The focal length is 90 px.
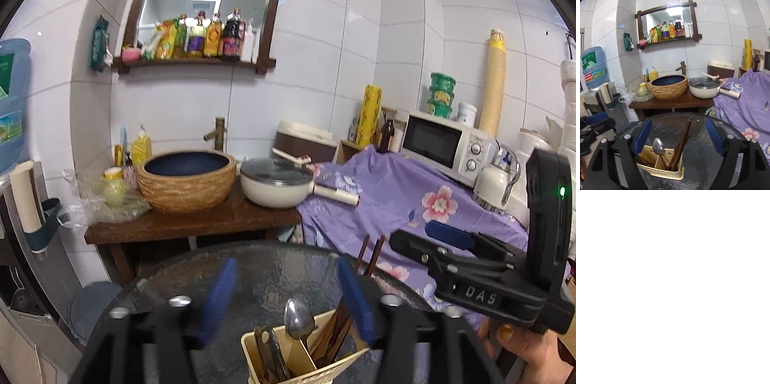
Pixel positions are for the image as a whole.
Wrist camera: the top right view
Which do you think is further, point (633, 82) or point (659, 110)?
point (659, 110)

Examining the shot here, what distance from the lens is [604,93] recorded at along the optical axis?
59.9cm

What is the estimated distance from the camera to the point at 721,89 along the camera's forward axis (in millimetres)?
651

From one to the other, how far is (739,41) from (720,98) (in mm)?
863

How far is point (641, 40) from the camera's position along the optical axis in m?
0.875

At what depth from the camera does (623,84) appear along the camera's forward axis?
2.598ft

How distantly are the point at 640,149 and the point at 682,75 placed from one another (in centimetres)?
92.7

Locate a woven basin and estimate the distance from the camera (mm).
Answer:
(669,86), 717 mm

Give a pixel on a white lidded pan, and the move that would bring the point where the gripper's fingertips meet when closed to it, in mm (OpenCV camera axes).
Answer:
[704,89], offset (219, -79, 533)

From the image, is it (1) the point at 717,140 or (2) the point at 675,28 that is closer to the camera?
(1) the point at 717,140

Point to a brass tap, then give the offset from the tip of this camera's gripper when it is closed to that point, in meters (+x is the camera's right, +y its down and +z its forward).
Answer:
(682,67), offset (0.076, -0.340, 0.830)

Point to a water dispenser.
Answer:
[594,69]

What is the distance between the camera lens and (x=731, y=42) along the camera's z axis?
32.06 inches

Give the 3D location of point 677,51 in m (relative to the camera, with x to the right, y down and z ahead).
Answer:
(0.020, -0.518, 0.979)

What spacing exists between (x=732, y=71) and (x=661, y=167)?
3.180 ft

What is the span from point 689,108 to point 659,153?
0.640 metres

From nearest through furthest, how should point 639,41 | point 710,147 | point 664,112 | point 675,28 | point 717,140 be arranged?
point 717,140 < point 710,147 < point 675,28 < point 639,41 < point 664,112

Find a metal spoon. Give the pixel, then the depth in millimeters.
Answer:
(658, 146), 224 millimeters

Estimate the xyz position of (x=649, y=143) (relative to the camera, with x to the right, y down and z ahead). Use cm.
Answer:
(-13.8, 25.9, 41.1)

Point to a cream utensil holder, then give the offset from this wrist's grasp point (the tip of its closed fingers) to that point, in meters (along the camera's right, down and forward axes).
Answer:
(662,168), offset (-0.049, 0.205, 0.091)

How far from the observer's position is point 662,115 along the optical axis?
2.066 feet

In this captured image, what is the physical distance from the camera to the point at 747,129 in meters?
0.460

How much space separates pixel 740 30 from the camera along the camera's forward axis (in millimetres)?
698
